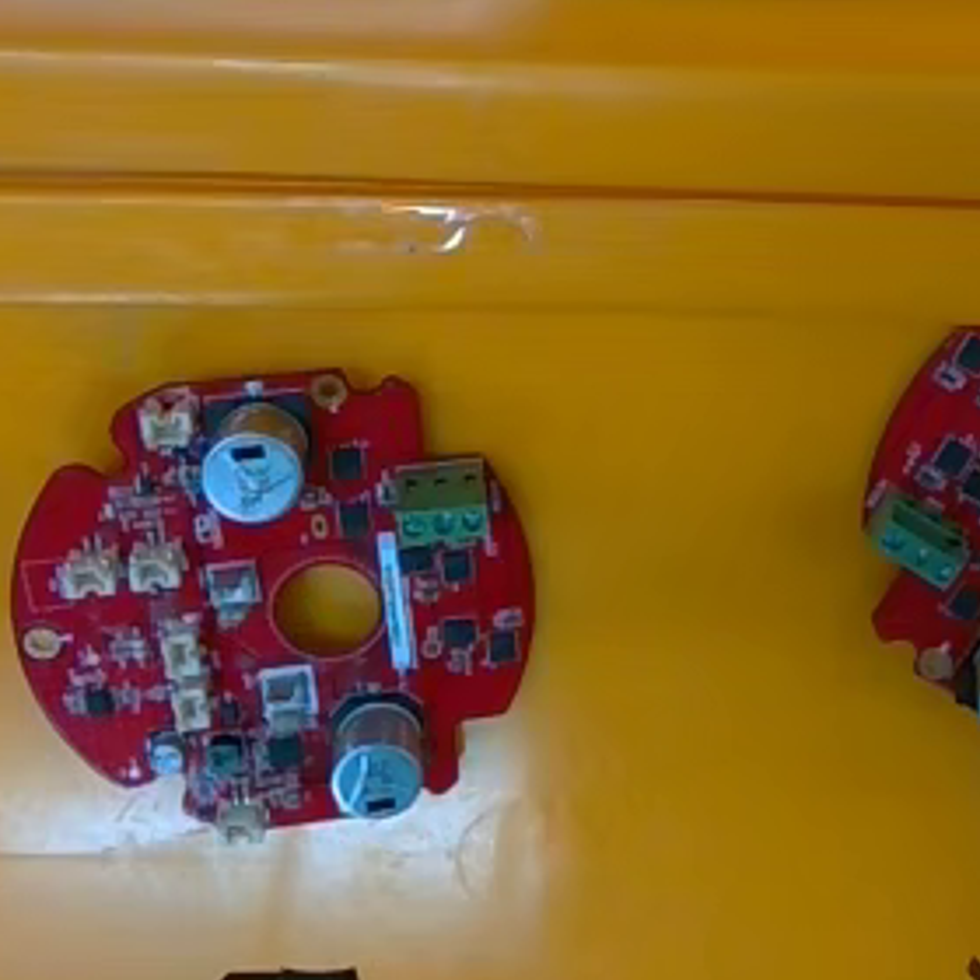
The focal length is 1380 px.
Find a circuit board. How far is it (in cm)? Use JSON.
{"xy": [148, 617], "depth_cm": 24.9}
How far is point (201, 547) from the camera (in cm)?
24.6
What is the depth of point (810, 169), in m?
0.171
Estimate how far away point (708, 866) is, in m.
0.285
